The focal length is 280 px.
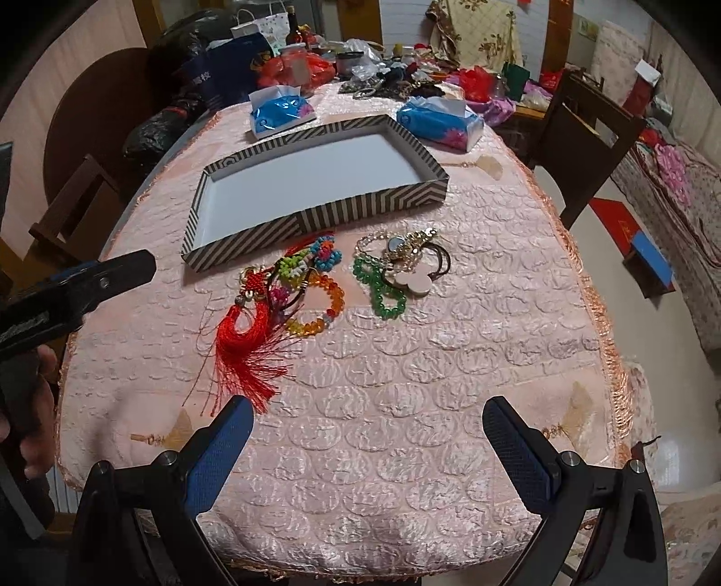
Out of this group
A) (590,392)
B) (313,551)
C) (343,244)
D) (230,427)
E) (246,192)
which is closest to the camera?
(230,427)

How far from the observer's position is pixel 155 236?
1.168 feet

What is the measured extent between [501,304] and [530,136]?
1.977 meters

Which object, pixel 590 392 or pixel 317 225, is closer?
pixel 590 392

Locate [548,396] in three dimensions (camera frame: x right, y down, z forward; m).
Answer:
(0.166, 0.068, 0.202)

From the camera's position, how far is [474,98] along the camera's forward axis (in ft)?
3.993

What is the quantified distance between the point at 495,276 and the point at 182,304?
35.5cm

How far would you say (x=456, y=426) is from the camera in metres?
0.203

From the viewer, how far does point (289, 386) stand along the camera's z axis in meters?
0.231

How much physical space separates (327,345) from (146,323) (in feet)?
0.817

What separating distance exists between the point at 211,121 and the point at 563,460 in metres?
0.992

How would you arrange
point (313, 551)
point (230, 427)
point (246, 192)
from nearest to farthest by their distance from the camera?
point (230, 427)
point (313, 551)
point (246, 192)

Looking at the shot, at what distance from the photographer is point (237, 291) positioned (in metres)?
0.283

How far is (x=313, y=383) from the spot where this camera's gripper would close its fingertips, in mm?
111

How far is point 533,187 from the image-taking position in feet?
1.076

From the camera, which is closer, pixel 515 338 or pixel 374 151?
pixel 515 338

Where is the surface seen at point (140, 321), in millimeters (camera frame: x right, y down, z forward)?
(-294, 1, 281)

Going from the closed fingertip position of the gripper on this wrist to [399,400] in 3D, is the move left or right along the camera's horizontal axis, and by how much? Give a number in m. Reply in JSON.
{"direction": "right", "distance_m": 0.029}

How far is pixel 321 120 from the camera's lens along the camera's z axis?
0.471 m

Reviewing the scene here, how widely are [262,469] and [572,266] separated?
38.9 centimetres

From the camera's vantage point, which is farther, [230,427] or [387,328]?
[387,328]

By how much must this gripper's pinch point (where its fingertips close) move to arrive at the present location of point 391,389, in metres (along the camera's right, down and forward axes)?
(0.022, 0.020, 0.093)

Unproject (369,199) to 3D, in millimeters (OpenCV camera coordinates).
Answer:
(7, -133, 284)

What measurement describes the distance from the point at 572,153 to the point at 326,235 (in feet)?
2.720

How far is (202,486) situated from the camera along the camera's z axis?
0.064 metres

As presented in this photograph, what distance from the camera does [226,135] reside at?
508mm

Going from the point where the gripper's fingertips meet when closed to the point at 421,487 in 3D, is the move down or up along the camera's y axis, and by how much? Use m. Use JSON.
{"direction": "down", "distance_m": 0.093}
